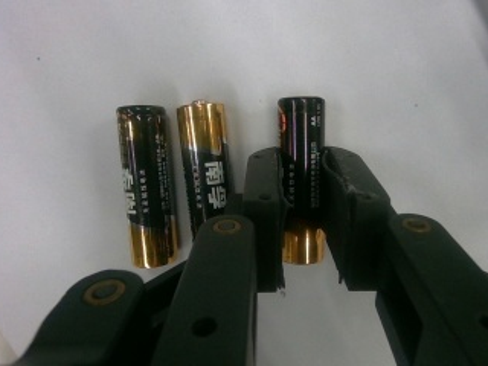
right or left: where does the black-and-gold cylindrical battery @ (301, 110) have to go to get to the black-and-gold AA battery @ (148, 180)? left
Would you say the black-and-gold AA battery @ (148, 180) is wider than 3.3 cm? no
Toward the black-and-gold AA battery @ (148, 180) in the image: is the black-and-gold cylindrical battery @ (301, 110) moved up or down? down
